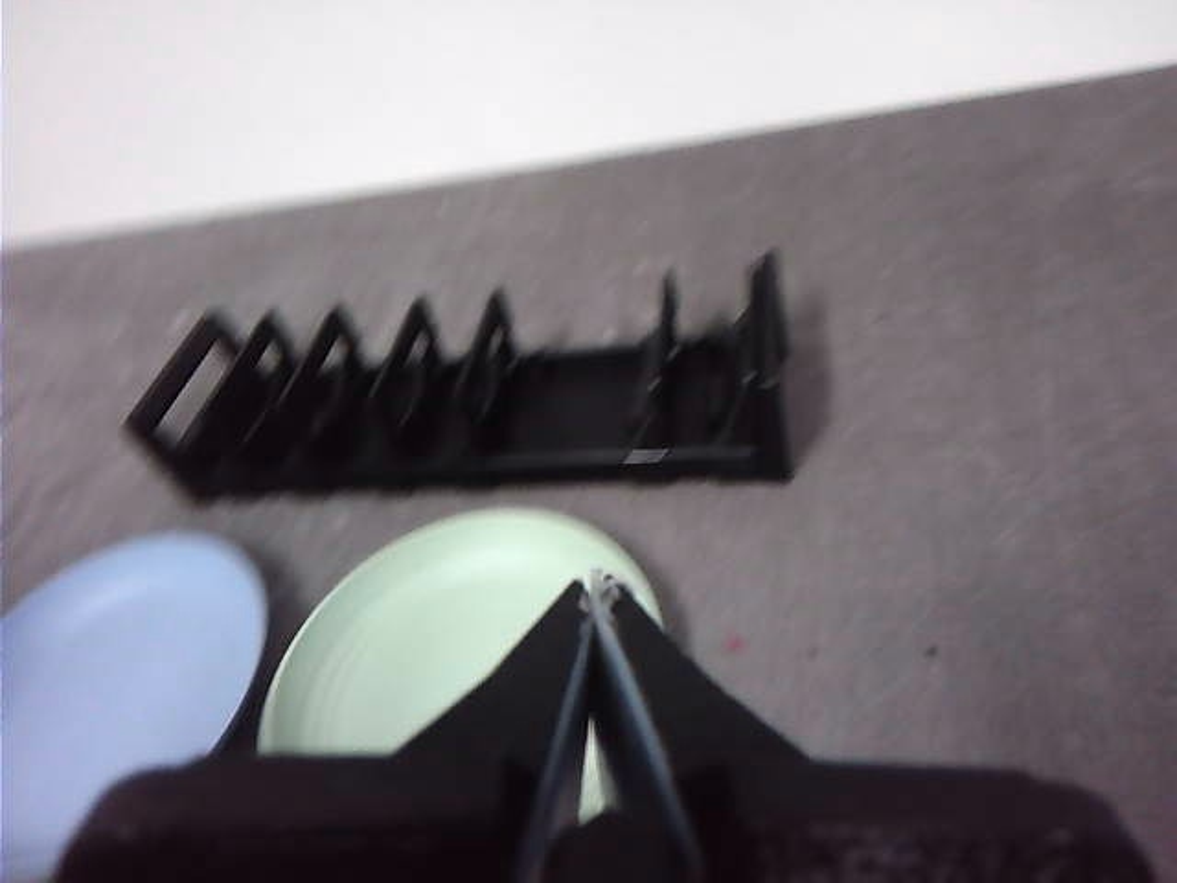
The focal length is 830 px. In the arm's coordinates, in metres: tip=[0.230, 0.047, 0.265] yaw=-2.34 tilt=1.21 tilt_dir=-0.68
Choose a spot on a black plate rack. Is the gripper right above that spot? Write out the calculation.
Black plate rack: at (664, 405)
Going straight down, the gripper lands: below the image
Offset right in the image ≈ -0.008 m
Offset up in the image ≈ 0.304 m
Image right, in the arm's axes = (cos(yaw), sin(yaw)) = (cos(-2.34), sin(-2.34)) = (-0.696, -0.718)
Image up, in the arm's axes = (-sin(yaw), cos(yaw)) = (0.718, -0.696)
Move = offset right × image right + offset up × image up = -0.008 × (-0.696, -0.718) + 0.304 × (0.718, -0.696) = (0.224, -0.206) m
Target = tip + move = (0.230, 0.047) + (0.224, -0.206) = (0.454, -0.159) m
Distance to move = √(0.224² + (-0.206)²) = 0.304 m
Lined up (within 0.02 m)? 0.304 ≥ 0.02, so no
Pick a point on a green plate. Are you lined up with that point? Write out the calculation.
Green plate: at (423, 620)
Going straight down, the gripper lands: below the image
Offset right in the image ≈ -0.152 m
Offset up in the image ≈ 0.188 m
Image right, in the arm's axes = (cos(yaw), sin(yaw)) = (cos(-2.34), sin(-2.34)) = (-0.696, -0.718)
Image up, in the arm's axes = (-sin(yaw), cos(yaw)) = (0.718, -0.696)
Move = offset right × image right + offset up × image up = -0.152 × (-0.696, -0.718) + 0.188 × (0.718, -0.696) = (0.241, -0.022) m
Target = tip + move = (0.230, 0.047) + (0.241, -0.022) = (0.471, 0.025) m
Distance to move = √(0.241² + (-0.022)²) = 0.242 m
Lined up (within 0.02 m)? 0.242 ≥ 0.02, so no
